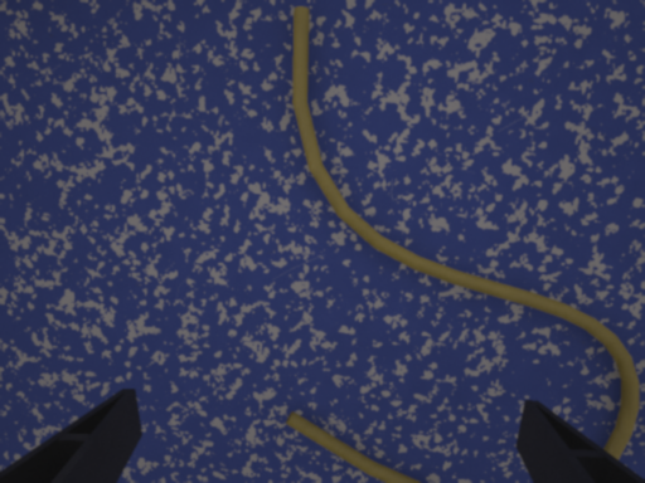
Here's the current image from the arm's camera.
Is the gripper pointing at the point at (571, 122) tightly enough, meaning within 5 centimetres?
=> no
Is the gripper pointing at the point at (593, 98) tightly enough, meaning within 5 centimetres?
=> no
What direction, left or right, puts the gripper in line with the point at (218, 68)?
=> left
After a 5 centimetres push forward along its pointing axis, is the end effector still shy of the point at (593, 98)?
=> yes
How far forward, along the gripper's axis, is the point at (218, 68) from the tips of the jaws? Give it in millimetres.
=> 87
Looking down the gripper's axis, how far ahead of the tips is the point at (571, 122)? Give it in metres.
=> 0.077
